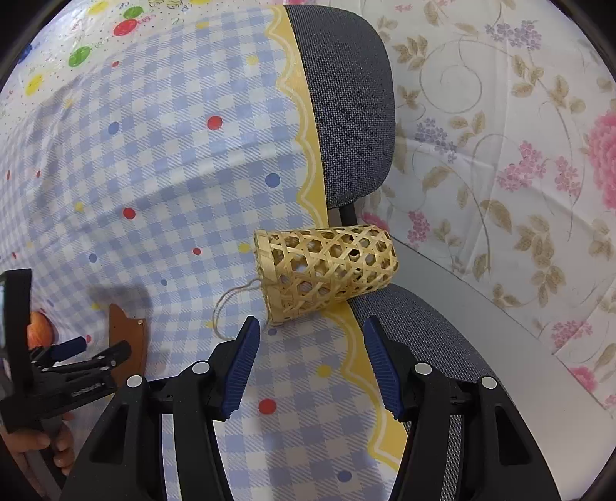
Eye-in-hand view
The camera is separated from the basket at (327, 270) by 204 millimetres.
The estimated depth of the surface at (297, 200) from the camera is 241 millimetres.
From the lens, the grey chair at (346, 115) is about 205 millimetres away.
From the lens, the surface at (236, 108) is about 184 millimetres away.
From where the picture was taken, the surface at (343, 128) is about 210 millimetres away.
